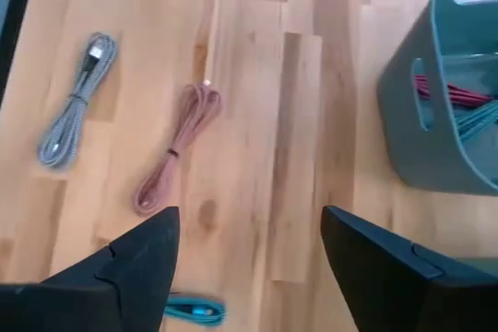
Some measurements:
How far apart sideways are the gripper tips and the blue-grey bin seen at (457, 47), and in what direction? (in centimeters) right by 24.6cm
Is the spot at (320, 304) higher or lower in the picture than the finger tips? lower
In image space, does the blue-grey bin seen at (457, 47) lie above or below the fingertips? above
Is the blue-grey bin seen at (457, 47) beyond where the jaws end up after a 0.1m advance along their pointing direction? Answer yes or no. yes
